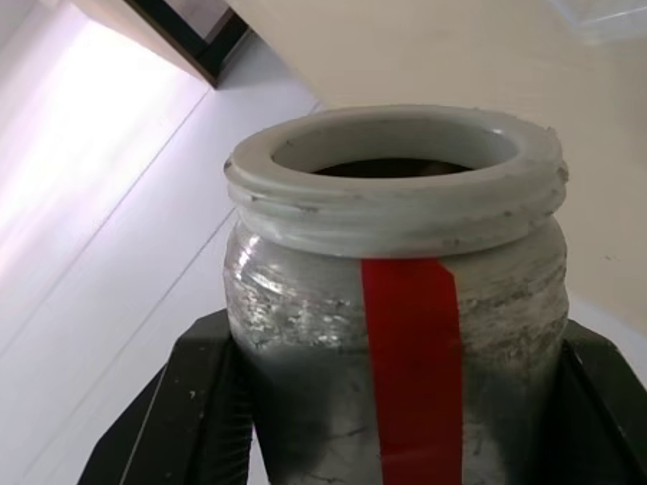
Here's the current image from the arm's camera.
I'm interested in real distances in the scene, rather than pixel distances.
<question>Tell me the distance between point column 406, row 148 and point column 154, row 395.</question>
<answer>~1.9 in</answer>
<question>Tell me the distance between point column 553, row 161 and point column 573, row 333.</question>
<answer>~1.0 in</answer>
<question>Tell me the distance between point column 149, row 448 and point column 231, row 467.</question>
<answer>~0.6 in</answer>
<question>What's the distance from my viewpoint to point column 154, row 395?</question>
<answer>~2.7 in</answer>
